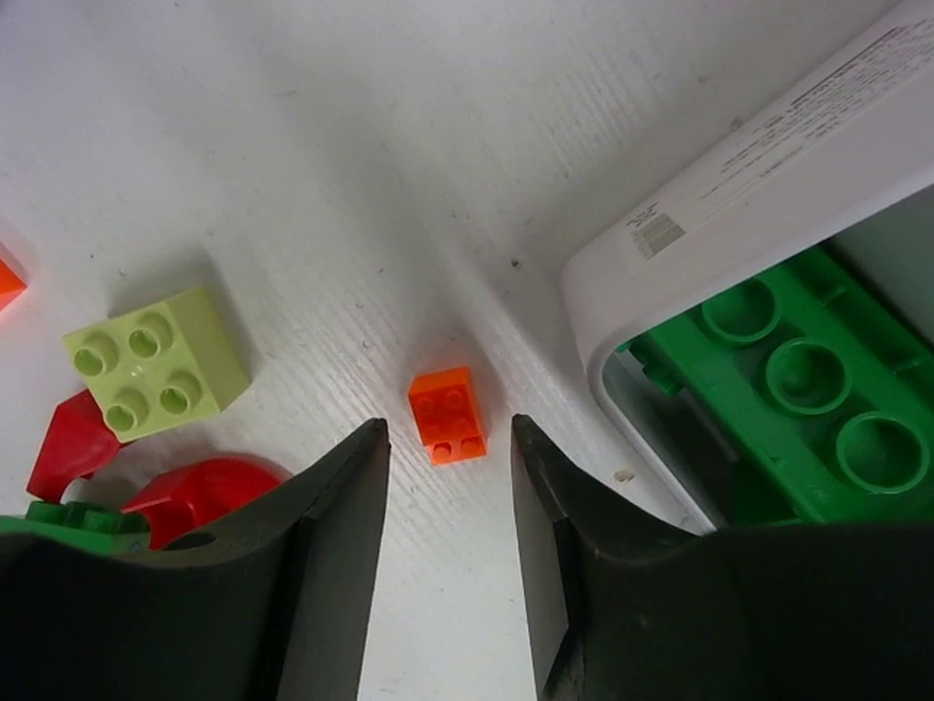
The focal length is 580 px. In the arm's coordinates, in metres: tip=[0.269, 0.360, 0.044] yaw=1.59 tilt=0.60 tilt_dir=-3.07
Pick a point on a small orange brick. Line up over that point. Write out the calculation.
Small orange brick: pixel (442, 397)
Where the gripper would land: (450, 423)
Gap right in the picture: about -0.002 m
Gap up in the picture: about 0.007 m
Picture right, in the arm's axes = (cos(yaw), sin(yaw)) = (cos(1.59), sin(1.59)) = (-0.019, 1.000)
Picture up, in the arm's axes = (-sin(yaw), cos(yaw)) = (-1.000, -0.019)
Move = gap right * picture right + gap up * picture up = -0.002 * (-0.019, 1.000) + 0.007 * (-1.000, -0.019) = (-0.007, -0.002) m
Target = tip + move = (0.269, 0.360) + (-0.007, -0.002) = (0.262, 0.358) m
Distance to move = sqrt((-0.007)^2 + (-0.002)^2) = 0.007 m
Lined up to begin with (within 0.02 m)? 0.007 < 0.02, so yes
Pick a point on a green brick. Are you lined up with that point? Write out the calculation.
Green brick: pixel (161, 368)
Where the gripper would land: (450, 423)
Gap right in the picture: about -0.073 m
Gap up in the picture: about 0.016 m
Picture right, in the arm's axes = (cos(yaw), sin(yaw)) = (cos(1.59), sin(1.59)) = (-0.019, 1.000)
Picture up, in the arm's axes = (-sin(yaw), cos(yaw)) = (-1.000, -0.019)
Move = gap right * picture right + gap up * picture up = -0.073 * (-0.019, 1.000) + 0.016 * (-1.000, -0.019) = (-0.015, -0.073) m
Target = tip + move = (0.269, 0.360) + (-0.015, -0.073) = (0.254, 0.287) m
Distance to move = sqrt((-0.015)^2 + (-0.073)^2) = 0.075 m
Lined up (within 0.02 m)? 0.075 >= 0.02, so no
